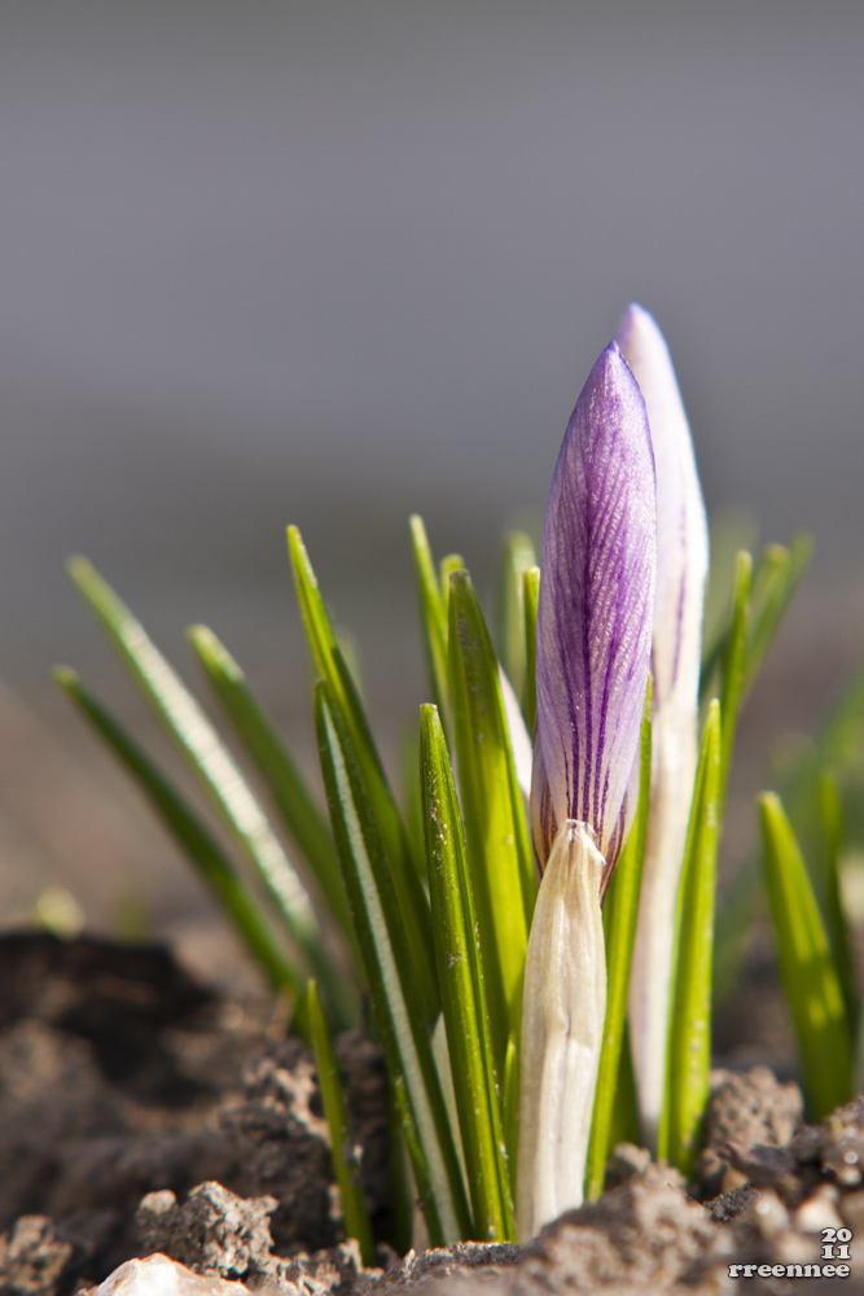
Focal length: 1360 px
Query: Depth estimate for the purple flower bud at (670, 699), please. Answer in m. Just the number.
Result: 0.111
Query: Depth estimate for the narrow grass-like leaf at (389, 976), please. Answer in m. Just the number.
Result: 0.107
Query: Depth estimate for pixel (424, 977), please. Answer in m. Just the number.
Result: 0.109
